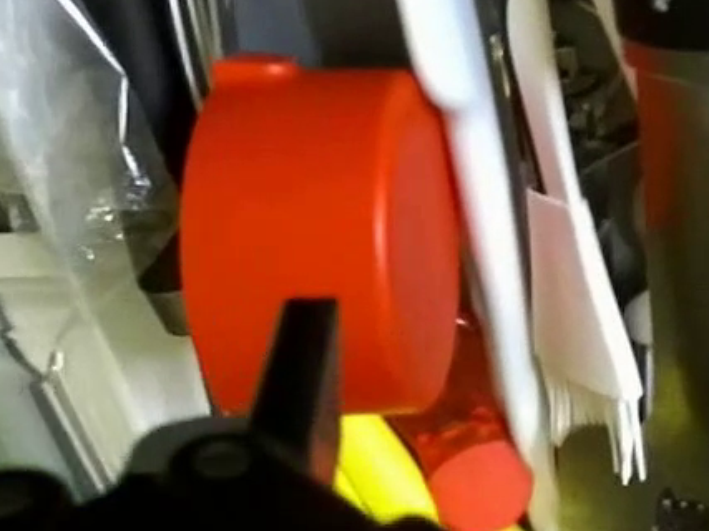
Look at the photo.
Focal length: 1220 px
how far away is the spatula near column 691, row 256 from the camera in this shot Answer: It's 28.5 cm away.
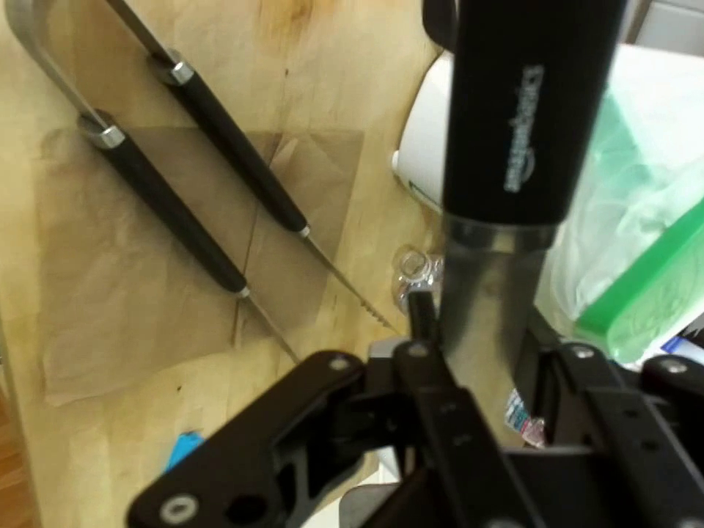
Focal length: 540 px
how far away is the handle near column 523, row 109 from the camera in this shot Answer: It's 10.7 cm away.
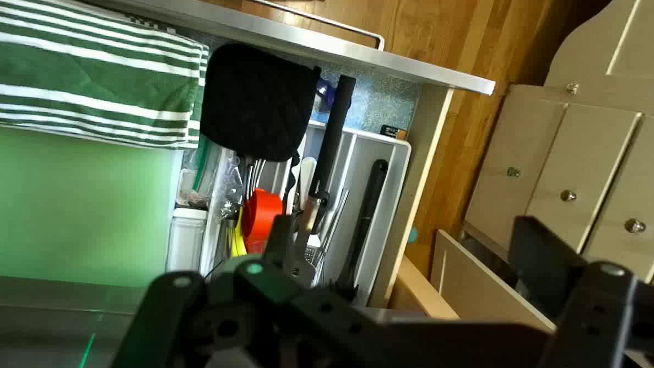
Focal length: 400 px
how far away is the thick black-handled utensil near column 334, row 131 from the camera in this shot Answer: It's 72.3 cm away.
